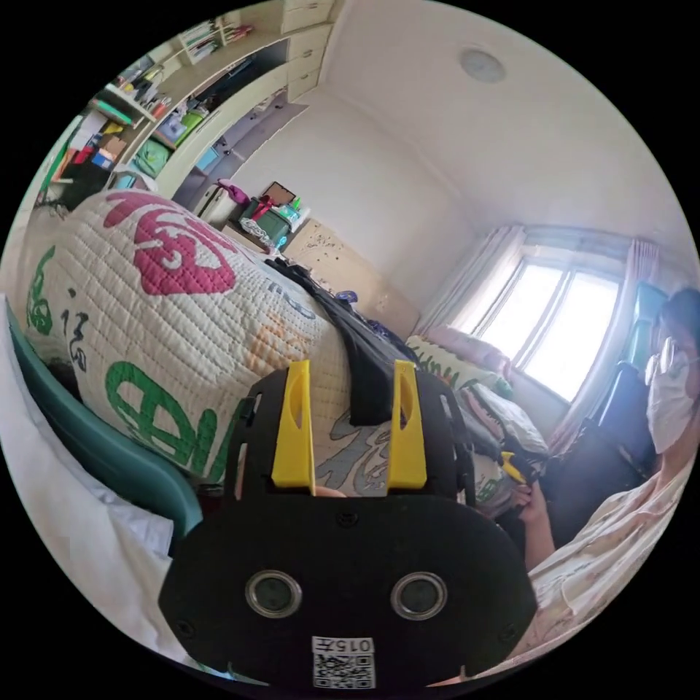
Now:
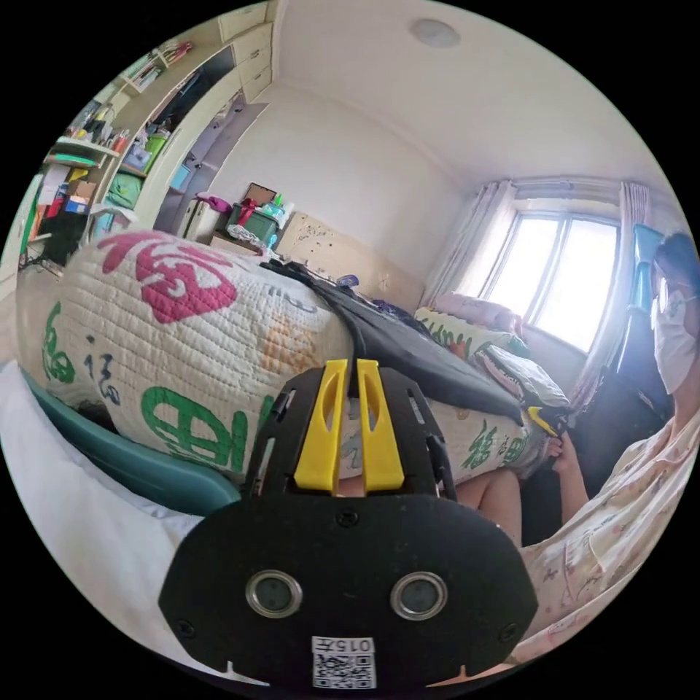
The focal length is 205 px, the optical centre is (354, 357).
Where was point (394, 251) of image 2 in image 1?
[397, 276]
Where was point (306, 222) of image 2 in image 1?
[318, 231]
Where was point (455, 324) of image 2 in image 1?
[444, 357]
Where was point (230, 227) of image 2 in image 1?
[243, 220]
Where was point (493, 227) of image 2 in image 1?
[497, 269]
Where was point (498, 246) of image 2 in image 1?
[499, 288]
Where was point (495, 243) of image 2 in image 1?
[496, 284]
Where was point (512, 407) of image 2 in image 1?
[493, 448]
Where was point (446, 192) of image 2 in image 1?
[458, 227]
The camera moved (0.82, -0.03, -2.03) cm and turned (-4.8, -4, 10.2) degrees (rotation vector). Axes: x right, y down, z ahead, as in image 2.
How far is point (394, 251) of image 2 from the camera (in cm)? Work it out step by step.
Match in image 1: (397, 276)
Lens distortion: too large to triangulate
Depth by eye ≈ 313.4 cm
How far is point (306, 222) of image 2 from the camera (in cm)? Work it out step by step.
Match in image 1: (318, 231)
Lens distortion: too large to triangulate
Depth by eye ≈ 254.2 cm
